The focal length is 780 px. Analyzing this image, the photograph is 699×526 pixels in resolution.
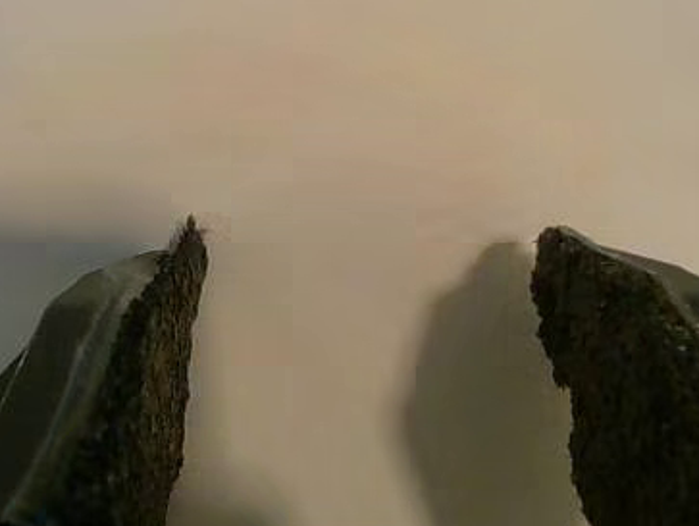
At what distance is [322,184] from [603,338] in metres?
0.044

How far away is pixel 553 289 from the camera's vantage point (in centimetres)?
10.3

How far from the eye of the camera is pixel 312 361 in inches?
4.24

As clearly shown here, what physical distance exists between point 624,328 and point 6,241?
79mm

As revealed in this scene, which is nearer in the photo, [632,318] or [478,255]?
[632,318]

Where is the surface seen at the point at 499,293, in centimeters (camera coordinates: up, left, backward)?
(-0.4, -2.1, -11.3)

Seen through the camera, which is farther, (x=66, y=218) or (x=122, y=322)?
(x=66, y=218)

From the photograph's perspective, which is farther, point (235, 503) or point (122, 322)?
point (235, 503)

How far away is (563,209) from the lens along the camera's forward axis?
0.381ft

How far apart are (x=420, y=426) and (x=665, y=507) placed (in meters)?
0.037

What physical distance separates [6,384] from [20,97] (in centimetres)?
5.4

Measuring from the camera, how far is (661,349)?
0.251 feet

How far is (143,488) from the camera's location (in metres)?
0.078

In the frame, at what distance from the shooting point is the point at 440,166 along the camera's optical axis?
0.114 meters

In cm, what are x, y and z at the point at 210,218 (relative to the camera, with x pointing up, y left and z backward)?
(0.6, 1.9, -10.9)

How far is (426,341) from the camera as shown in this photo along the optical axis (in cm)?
11.0

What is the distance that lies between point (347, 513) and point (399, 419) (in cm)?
1.4

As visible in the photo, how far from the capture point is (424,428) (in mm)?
108

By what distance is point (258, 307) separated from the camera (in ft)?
0.355

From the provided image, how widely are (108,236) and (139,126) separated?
0.054ft

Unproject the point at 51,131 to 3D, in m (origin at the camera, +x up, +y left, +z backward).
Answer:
(0.019, 0.042, -0.108)
